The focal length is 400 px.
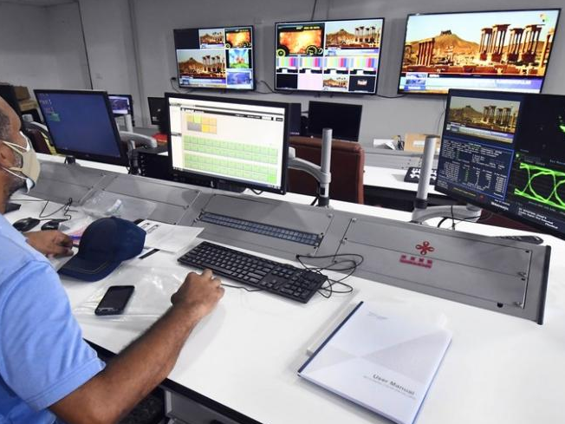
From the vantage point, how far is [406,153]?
2863mm

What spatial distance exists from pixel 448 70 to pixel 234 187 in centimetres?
304

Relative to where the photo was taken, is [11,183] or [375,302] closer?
[11,183]

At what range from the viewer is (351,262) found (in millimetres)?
1254

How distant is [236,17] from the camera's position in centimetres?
472

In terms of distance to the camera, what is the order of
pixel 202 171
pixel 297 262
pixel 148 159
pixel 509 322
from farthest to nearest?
pixel 148 159 > pixel 202 171 > pixel 297 262 > pixel 509 322

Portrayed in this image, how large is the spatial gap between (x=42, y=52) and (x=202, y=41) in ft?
11.6

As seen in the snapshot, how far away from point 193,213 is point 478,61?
3284 millimetres

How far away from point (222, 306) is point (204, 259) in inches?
9.5

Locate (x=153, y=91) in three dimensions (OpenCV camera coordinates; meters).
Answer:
(-1.88, -1.75, 5.65)

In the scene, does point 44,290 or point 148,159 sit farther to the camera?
point 148,159

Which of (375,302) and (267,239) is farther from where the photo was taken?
(267,239)

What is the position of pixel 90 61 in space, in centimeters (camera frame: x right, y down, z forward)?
(-298, -234, 594)

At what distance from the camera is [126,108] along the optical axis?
401 centimetres

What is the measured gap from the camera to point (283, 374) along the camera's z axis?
2.75 feet

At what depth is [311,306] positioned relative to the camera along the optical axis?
1068mm

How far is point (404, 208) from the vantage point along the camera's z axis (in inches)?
116

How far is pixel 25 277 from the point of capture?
2.06 feet

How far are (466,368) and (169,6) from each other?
5.49 meters

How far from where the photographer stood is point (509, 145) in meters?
1.14

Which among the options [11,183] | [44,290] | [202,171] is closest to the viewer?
[44,290]

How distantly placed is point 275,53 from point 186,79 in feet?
4.32

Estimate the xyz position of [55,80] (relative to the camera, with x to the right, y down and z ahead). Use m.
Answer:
(-4.00, -2.33, 6.71)
